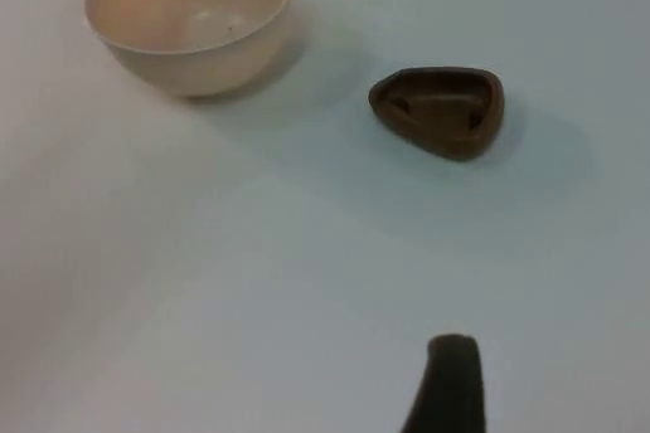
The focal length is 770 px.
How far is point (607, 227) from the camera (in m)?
0.477
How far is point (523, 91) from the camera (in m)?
0.563
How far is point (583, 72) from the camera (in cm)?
57.4
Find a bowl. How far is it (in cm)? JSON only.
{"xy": [189, 8], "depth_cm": 61.2}
